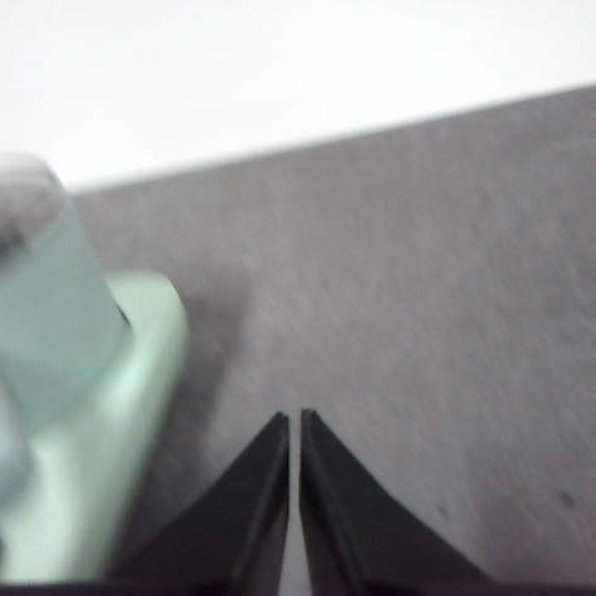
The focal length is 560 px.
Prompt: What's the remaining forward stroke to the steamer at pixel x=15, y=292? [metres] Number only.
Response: 0.125

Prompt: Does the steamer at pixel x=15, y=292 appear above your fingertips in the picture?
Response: yes

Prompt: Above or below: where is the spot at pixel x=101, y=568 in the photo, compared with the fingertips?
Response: below

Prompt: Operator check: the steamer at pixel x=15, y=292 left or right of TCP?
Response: left

